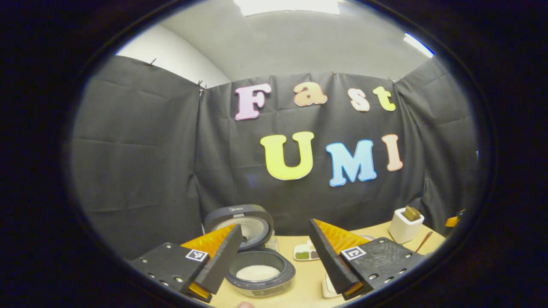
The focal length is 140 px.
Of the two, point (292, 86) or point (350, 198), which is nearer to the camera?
point (350, 198)

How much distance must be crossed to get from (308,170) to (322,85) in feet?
2.56

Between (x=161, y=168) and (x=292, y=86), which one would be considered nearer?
(x=161, y=168)

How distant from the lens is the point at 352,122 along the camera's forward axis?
0.84 m

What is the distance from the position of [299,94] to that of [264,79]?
36.0 cm

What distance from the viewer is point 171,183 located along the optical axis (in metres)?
0.71

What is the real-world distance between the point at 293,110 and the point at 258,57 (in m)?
1.93

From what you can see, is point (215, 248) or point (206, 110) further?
point (206, 110)

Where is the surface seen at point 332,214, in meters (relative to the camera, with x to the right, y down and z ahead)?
(0.397, 0.444, 0.791)

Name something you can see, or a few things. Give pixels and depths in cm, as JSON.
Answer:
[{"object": "rice cooker", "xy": [259, 256], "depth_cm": 36.4}]

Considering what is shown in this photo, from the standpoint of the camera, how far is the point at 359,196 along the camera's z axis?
77.9 centimetres

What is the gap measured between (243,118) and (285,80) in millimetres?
519

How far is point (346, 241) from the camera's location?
0.08 metres

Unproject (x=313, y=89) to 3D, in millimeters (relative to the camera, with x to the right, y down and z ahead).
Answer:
(310, -598, 918)

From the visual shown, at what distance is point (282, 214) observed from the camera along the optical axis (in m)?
0.83

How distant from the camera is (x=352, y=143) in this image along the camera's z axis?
82.7 cm

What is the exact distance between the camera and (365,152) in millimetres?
806

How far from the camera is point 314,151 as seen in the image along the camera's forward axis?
0.86 meters
